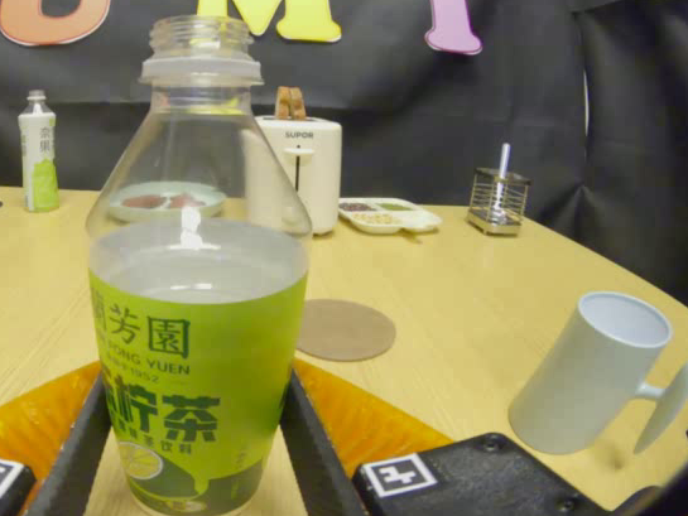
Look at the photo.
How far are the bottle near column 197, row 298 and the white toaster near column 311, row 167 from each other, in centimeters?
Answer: About 41.9 cm
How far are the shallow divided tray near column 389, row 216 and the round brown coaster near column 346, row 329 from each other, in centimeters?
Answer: About 31.7 cm
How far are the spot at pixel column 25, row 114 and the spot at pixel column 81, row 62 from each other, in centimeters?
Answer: About 28.1 cm
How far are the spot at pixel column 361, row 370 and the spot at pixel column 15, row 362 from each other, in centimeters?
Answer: About 22.8 cm
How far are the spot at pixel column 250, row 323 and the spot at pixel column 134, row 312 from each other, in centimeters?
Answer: About 2.6 cm
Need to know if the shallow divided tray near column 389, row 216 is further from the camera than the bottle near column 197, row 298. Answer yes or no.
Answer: Yes
